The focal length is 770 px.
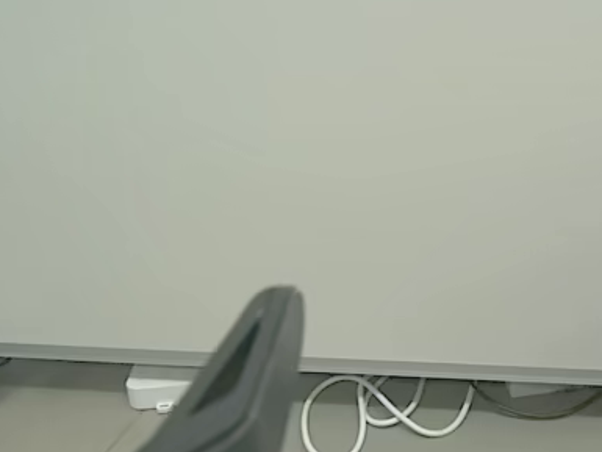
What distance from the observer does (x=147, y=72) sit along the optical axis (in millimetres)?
797

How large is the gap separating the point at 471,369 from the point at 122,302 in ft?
1.335

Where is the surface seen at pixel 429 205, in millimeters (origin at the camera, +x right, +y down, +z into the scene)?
(126, -20, 760)

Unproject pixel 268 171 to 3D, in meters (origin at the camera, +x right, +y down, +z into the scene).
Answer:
(-0.031, -0.054, 0.800)

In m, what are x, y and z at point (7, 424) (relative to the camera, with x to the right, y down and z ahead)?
(-0.348, 0.241, 0.994)

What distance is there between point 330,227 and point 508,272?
190 millimetres

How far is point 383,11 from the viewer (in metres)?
0.694

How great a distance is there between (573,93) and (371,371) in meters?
0.387

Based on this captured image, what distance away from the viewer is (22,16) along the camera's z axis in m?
0.814

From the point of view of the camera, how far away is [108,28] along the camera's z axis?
31.07 inches

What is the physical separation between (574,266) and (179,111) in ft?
1.384

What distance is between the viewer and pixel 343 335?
33.89 inches

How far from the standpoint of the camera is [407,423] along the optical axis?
0.867m

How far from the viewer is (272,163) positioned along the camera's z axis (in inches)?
31.32

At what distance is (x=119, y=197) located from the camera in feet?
2.863

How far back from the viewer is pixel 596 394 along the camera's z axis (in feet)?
2.764
